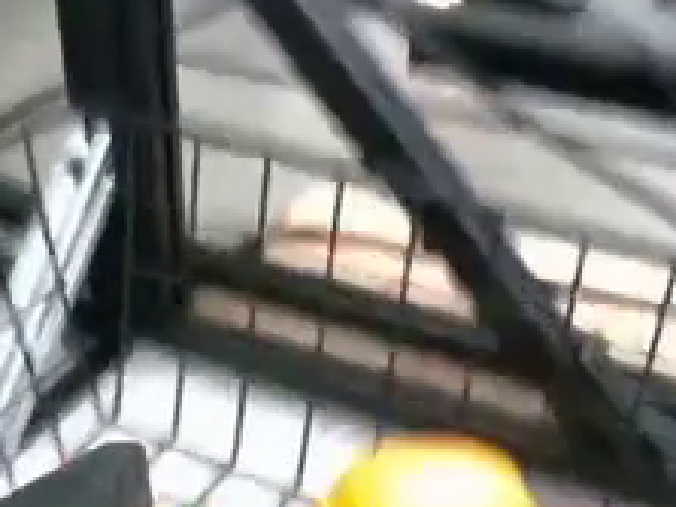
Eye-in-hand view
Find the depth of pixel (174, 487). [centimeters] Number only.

36.1

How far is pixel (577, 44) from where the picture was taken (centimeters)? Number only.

57.7

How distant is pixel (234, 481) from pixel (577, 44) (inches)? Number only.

13.6

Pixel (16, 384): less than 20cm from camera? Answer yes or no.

No

